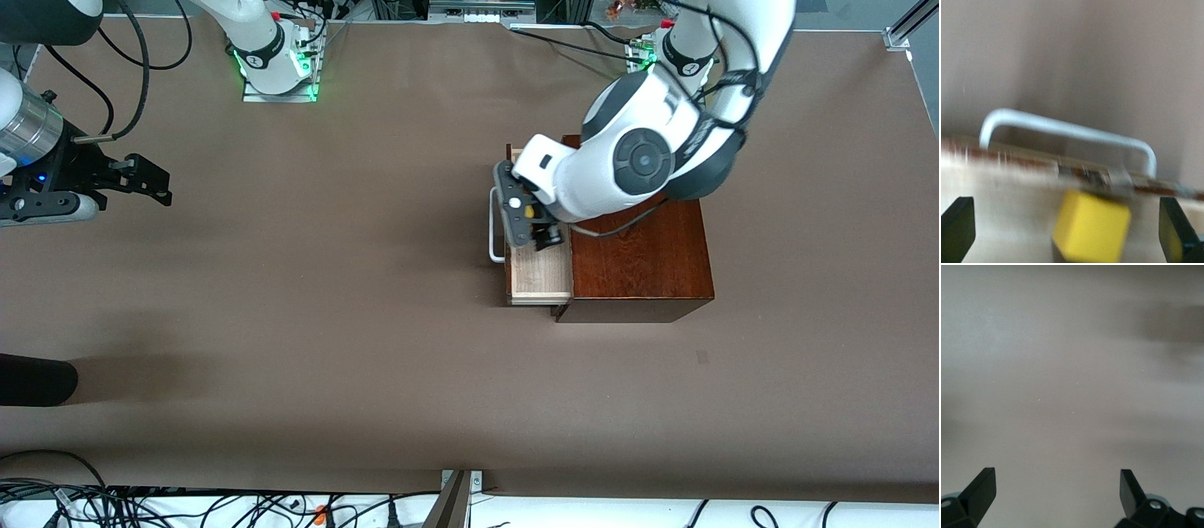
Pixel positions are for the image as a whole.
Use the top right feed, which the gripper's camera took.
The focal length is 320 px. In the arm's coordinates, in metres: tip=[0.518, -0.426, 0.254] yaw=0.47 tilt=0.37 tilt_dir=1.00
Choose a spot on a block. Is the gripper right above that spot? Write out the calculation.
Block: pixel (1092, 230)
Where the gripper would land: (1036, 172)
Error right in the image ≈ 0.047 m
Error up in the image ≈ -0.052 m
Image right, in the arm's axes = (cos(yaw), sin(yaw)) = (cos(0.47), sin(0.47)) = (0.892, 0.453)
Image up, in the arm's axes = (-sin(yaw), cos(yaw)) = (-0.453, 0.892)
Move = error right × image right + error up × image up = 0.047 × (0.892, 0.453) + (-0.052) × (-0.453, 0.892) = (0.065, -0.025) m
New position = tip + move = (0.518, -0.426) + (0.065, -0.025) = (0.583, -0.451) m
Distance to move = √(0.065² + (-0.025)²) = 0.070 m
Lined up (within 0.02 m)? 0.070 ≥ 0.02, so no
